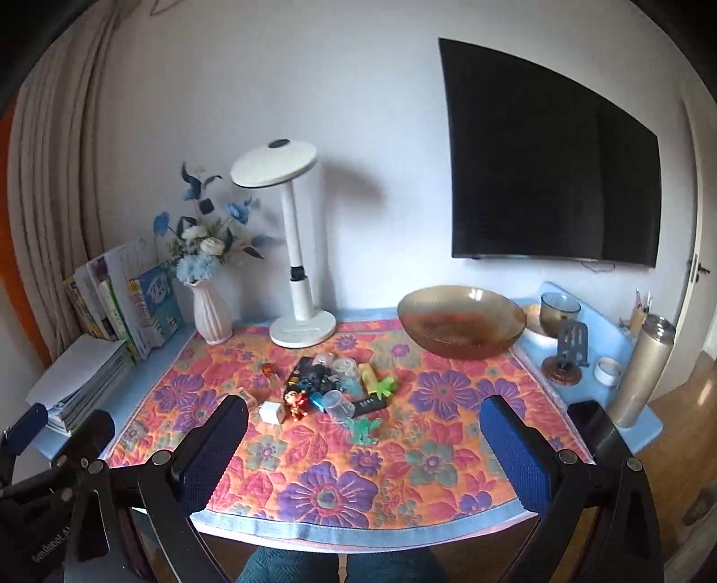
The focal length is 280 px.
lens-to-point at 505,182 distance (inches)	20.2
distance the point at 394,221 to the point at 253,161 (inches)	14.4
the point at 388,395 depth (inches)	16.1
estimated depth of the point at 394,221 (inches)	25.7
